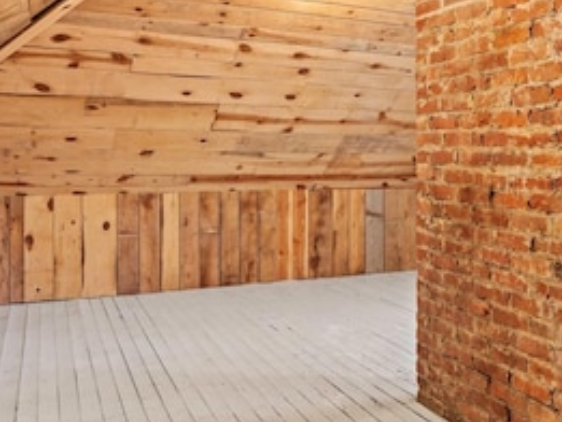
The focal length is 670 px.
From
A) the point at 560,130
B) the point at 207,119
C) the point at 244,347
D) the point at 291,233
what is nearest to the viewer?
the point at 560,130

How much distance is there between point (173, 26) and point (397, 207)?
9.73 feet

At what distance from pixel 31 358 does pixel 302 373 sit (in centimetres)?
146

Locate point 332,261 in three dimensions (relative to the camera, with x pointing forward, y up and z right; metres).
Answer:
(5.86, -0.42, 0.47)

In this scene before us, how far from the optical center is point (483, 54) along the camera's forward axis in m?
2.28

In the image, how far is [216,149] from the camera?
4.99 metres

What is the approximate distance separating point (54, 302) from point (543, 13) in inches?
162

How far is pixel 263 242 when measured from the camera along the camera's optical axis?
5634mm

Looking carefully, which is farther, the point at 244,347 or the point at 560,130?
the point at 244,347

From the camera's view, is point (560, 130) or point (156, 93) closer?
point (560, 130)

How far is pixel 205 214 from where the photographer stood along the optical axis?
17.9ft

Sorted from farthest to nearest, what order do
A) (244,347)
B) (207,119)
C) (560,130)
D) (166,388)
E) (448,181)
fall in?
(207,119) → (244,347) → (166,388) → (448,181) → (560,130)

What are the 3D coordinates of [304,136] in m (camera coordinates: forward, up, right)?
(5.10, 0.57, 0.20)

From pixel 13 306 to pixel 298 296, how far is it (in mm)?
1946

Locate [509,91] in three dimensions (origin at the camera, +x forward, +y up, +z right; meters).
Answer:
(2.16, 0.40, 0.77)

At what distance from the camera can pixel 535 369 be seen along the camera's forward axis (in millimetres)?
2132

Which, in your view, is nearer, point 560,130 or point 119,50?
point 560,130

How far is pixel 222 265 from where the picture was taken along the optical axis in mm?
5529

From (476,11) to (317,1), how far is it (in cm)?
169

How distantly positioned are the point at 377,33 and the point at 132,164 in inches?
77.8

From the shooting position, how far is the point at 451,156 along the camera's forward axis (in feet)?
8.21

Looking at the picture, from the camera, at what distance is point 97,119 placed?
4.45m

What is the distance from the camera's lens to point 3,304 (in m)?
5.05
